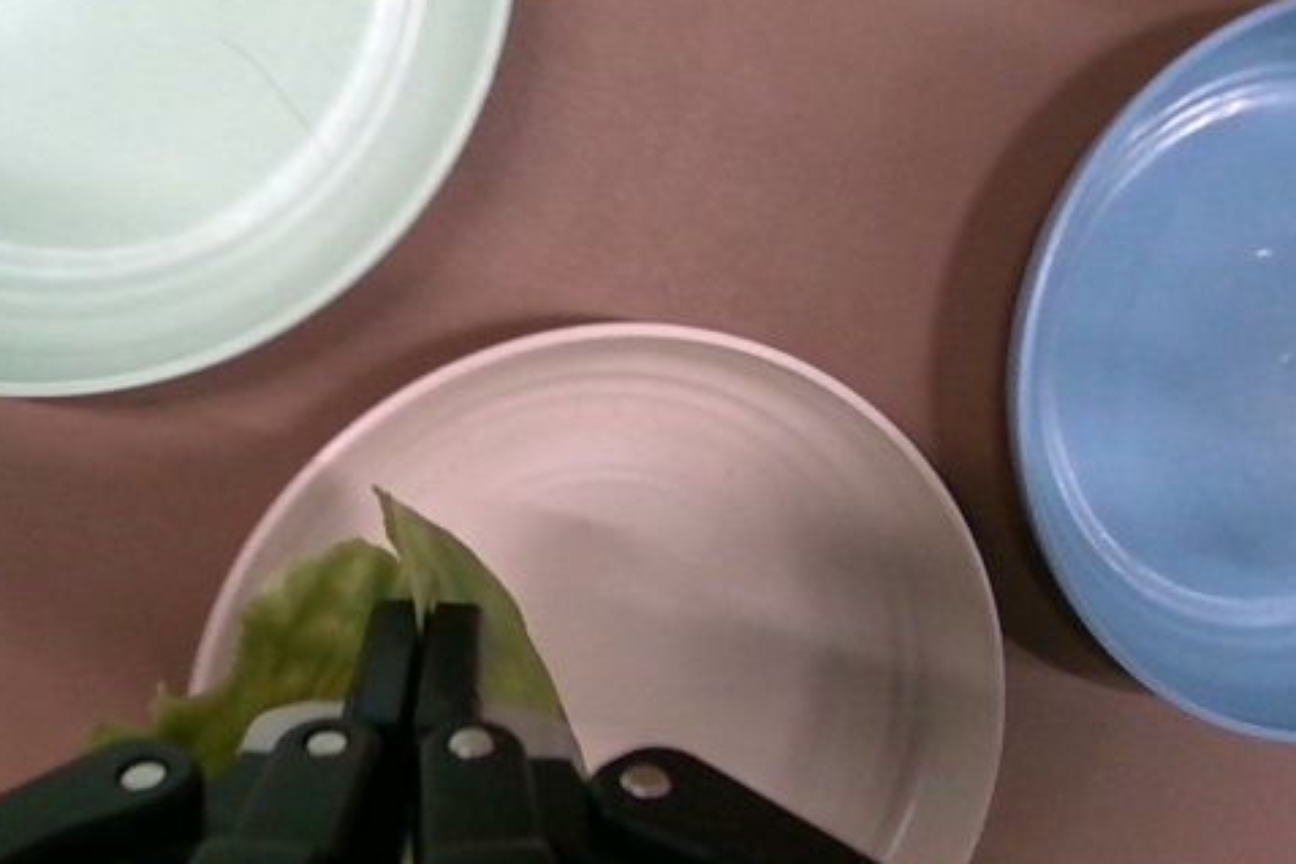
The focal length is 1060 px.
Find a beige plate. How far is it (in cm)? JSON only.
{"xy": [756, 558], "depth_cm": 26.6}
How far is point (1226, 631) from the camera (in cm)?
28.6
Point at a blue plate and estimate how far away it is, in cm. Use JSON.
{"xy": [1221, 373], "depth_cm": 28.4}
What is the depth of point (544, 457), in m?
0.25
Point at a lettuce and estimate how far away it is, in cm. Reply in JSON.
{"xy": [327, 620], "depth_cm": 16.0}
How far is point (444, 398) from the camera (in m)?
0.23
